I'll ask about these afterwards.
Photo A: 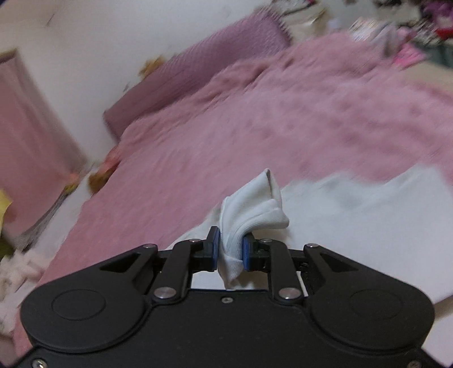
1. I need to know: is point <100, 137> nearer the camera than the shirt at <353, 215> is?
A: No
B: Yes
A
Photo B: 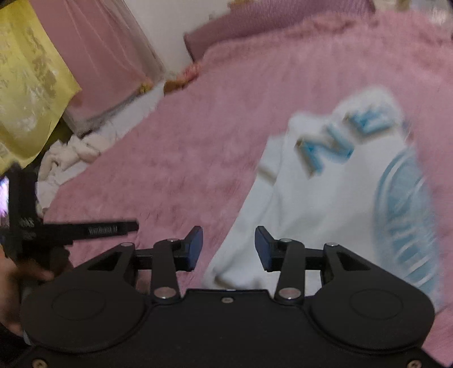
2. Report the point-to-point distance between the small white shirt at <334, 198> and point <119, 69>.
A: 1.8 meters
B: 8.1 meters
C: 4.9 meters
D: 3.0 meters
A
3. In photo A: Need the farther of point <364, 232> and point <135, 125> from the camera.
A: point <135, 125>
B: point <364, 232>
A
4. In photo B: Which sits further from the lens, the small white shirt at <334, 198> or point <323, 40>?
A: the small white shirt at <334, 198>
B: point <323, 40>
B
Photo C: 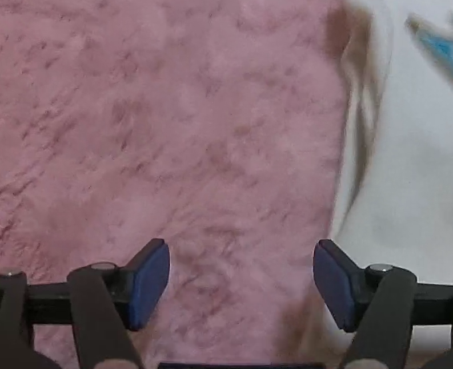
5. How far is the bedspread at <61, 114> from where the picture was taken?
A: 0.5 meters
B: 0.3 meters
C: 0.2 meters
B
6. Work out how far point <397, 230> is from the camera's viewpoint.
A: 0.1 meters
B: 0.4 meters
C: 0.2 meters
C
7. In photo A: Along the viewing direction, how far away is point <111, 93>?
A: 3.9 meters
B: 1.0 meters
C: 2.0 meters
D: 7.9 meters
C
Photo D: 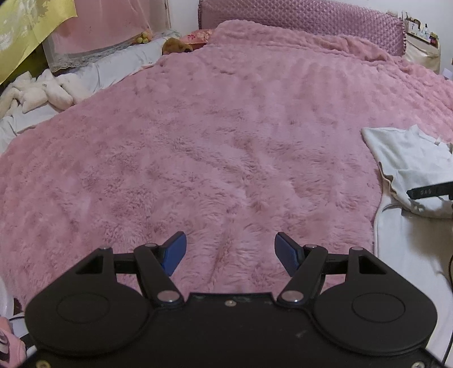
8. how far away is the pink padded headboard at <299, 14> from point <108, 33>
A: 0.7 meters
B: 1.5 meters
B
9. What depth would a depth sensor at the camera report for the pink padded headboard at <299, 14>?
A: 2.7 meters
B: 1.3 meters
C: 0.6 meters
B
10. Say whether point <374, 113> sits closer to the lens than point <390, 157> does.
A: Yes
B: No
B
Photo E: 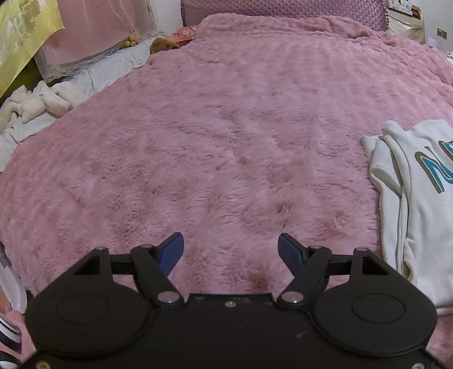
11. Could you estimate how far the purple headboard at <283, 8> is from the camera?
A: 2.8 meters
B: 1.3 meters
B
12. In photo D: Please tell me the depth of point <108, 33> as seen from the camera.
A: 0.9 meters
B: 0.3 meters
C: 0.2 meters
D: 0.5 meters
A
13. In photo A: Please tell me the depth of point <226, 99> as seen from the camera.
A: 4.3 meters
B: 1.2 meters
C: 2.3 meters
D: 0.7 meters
B
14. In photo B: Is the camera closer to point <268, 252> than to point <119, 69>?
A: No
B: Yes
B
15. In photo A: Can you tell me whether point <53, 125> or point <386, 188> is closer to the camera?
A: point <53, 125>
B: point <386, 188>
B
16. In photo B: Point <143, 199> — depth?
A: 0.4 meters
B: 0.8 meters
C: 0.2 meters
A
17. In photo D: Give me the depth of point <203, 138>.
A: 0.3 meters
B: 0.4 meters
B
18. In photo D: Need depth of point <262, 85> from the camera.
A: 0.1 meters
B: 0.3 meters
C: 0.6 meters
C
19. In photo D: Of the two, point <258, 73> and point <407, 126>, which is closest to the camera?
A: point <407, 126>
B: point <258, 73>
A
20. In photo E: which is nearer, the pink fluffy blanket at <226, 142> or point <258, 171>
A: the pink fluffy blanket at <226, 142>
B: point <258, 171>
B
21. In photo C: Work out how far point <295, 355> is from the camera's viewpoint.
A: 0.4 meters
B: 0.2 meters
B
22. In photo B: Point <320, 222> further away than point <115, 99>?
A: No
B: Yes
A
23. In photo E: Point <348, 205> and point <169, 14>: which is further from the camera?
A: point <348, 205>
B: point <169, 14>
B
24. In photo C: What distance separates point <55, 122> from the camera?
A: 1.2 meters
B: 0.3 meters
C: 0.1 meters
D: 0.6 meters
B
